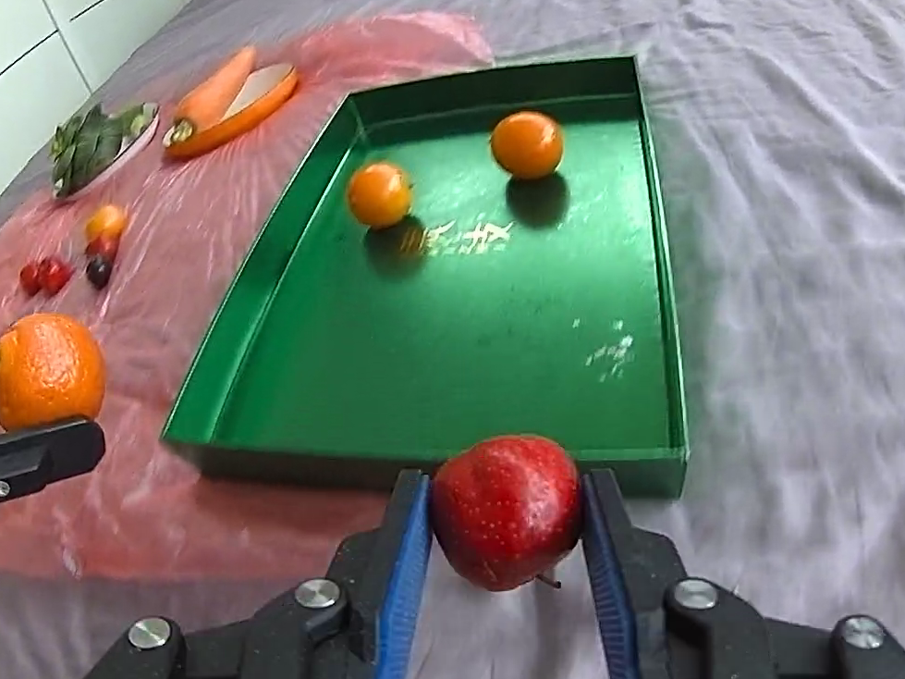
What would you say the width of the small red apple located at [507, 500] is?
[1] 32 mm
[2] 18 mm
1
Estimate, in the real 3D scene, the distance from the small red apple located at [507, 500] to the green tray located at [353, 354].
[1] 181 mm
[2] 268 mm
1
